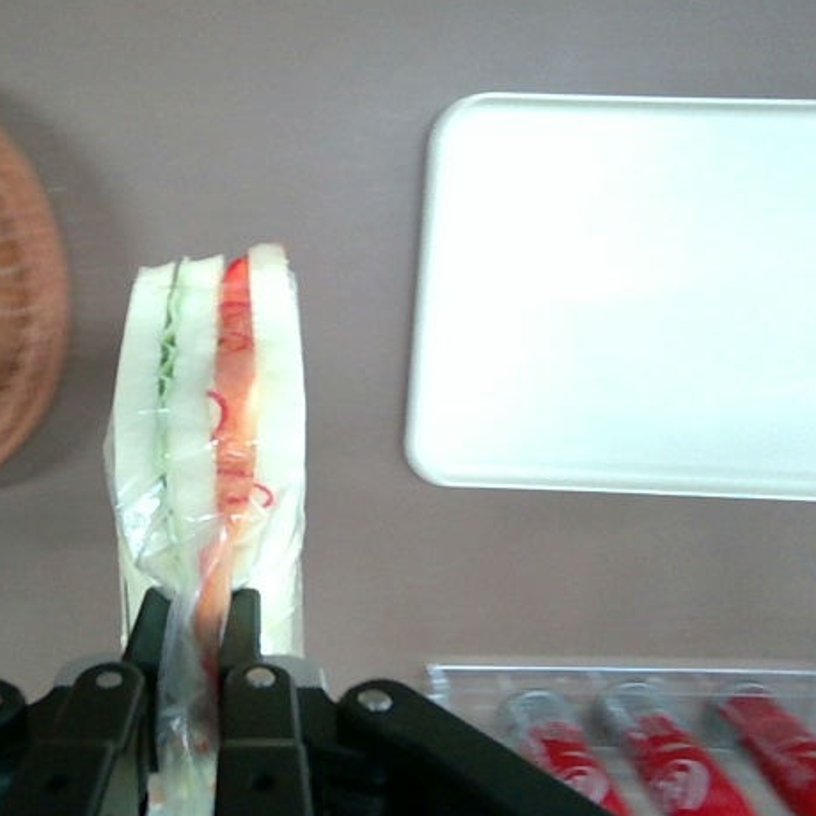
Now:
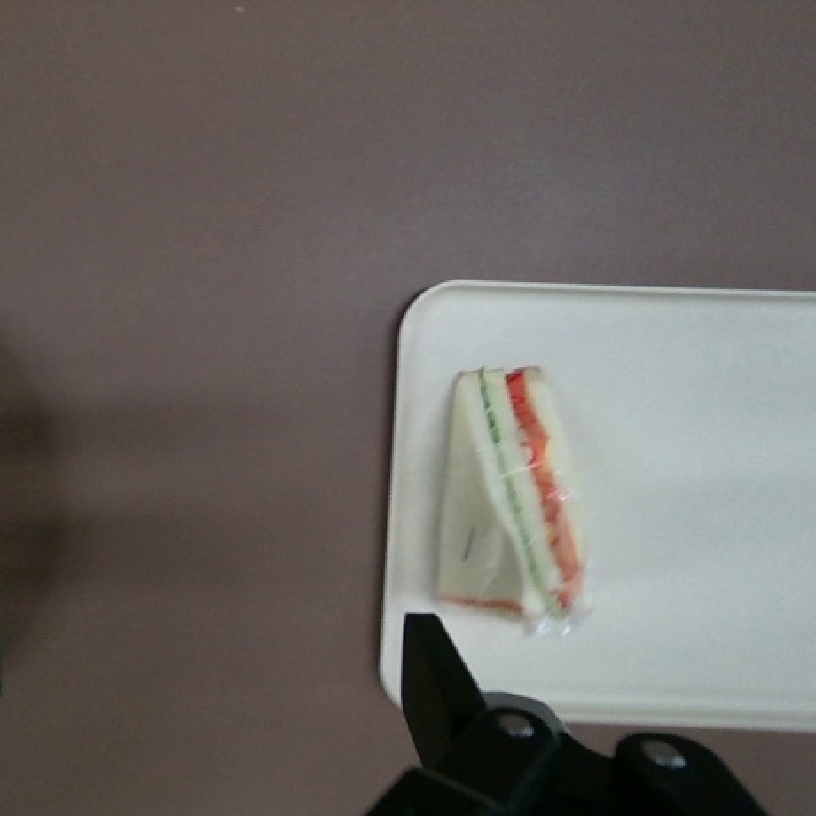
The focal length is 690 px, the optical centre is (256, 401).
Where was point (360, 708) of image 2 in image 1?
[390, 479]
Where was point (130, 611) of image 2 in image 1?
hidden
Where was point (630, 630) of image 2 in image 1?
[624, 411]
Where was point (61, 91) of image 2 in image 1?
out of view
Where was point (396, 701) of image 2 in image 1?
[421, 472]
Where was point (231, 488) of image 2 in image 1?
hidden
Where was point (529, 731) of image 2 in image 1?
on the gripper
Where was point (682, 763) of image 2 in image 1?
on the gripper
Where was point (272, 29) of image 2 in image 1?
out of view
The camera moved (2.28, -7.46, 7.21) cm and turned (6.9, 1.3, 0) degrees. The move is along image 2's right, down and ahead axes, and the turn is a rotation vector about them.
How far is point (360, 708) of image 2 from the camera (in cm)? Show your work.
In image 1: (390, 479)
Lens distortion: small
With the camera's turn undone = (390, 479) rotated by (-6.9, -1.3, 0) degrees = (376, 564)
Parallax in y = 564 − 708 = -144 px
Pixels from centre = 564 − 401 = 163 px
Depth = (focal length × move down − pixels from centre × move ahead) ÷ parallax = (690 × (-7.46) − 163 × 7.21) ÷ (-144) = (-5147.4 − 1175.23) ÷ (-144) = -6322.63 ÷ (-144) = 43.9 cm
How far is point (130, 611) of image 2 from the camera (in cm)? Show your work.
In image 1: hidden, so can't triangulate
Depth ≈ 43.0 cm
